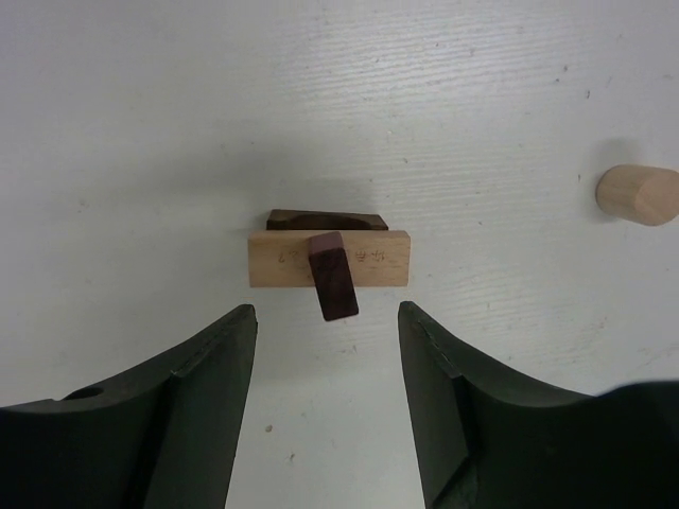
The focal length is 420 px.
<question>Starting your eye at the dark reddish-brown block at x=329, y=262 in the image and moving it to the pale beige cylinder at x=634, y=193, does your gaze move right or left?
A. right
B. left</question>
<answer>A. right</answer>
<question>Two claims: the dark reddish-brown block at x=329, y=262 is to the left of the pale beige cylinder at x=634, y=193, or the dark reddish-brown block at x=329, y=262 is to the right of the pale beige cylinder at x=634, y=193, from the camera's view. Which direction appears in the false claim: left or right?
A. right
B. left</question>
<answer>A. right</answer>
